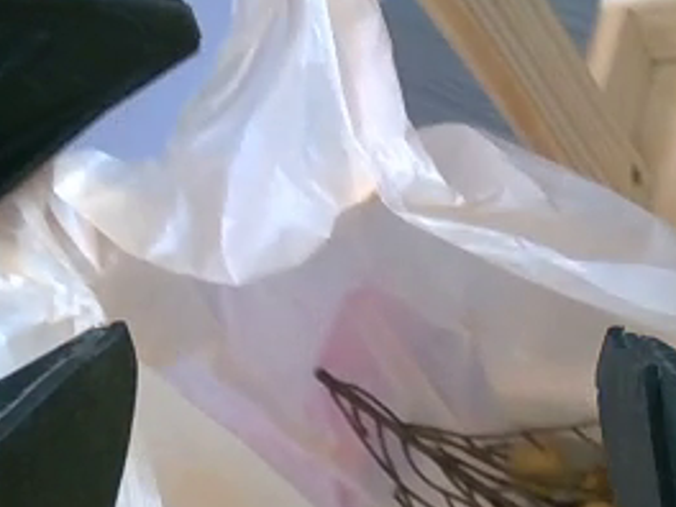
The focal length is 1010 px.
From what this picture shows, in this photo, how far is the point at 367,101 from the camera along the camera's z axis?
211mm

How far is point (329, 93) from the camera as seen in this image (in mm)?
217

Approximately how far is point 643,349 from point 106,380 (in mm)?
74

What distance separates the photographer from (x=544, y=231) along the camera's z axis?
0.682 ft

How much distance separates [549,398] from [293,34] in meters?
0.236

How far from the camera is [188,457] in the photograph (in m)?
0.206

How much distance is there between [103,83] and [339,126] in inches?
2.34

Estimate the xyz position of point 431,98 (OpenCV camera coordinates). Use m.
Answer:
(0.059, -0.097, 0.628)

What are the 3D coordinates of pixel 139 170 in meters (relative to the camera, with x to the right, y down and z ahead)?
(-0.045, -0.019, 0.231)

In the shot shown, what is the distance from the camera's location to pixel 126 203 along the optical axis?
0.747 feet

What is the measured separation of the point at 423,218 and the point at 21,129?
0.313 ft

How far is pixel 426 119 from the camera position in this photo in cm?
62.1

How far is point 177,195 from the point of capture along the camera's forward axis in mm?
232

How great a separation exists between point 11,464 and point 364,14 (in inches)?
5.34

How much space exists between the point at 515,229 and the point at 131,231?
8.6cm

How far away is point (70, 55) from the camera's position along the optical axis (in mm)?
228

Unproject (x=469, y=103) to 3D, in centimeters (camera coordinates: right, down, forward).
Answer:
(8.1, -9.1, 60.7)

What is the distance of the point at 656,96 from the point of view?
1.733 feet
